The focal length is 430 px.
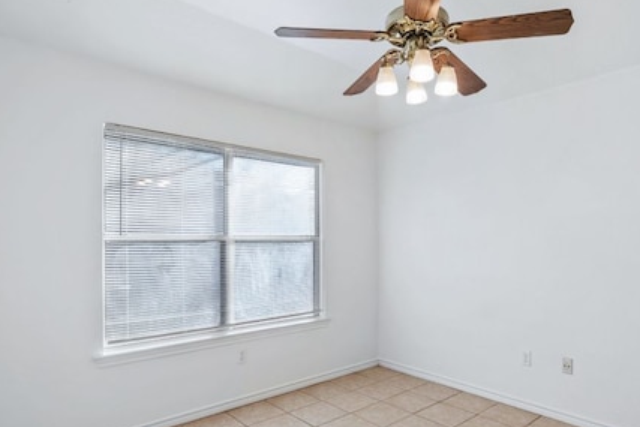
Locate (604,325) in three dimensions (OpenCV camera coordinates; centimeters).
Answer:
(204, 80, 283)

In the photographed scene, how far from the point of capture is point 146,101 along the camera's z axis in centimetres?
321

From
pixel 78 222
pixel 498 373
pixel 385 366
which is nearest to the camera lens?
pixel 78 222

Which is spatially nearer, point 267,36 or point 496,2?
point 496,2

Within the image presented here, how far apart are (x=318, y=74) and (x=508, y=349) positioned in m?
2.72

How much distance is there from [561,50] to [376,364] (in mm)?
3342

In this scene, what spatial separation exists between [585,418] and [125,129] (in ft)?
12.7

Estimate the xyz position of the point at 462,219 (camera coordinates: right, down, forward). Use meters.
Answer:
(1.31, 0.06, 3.81)

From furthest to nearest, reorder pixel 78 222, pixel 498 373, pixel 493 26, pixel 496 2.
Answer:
pixel 498 373, pixel 78 222, pixel 496 2, pixel 493 26

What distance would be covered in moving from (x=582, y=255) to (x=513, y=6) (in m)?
1.78

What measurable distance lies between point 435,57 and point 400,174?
2.42 m

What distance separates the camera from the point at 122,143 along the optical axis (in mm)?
3132

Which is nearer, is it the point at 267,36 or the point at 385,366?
the point at 267,36

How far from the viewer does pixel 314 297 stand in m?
4.15

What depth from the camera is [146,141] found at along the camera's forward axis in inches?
127

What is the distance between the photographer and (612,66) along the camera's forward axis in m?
2.86

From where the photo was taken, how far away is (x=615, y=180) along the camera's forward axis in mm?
2857

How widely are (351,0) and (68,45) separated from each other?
1.75 m

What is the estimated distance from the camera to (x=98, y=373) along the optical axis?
2.86 meters

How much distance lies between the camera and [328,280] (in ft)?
13.7

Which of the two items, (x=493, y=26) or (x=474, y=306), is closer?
(x=493, y=26)

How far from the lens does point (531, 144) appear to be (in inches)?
132

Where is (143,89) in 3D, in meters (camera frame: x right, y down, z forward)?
(-1.22, -0.85, 3.21)
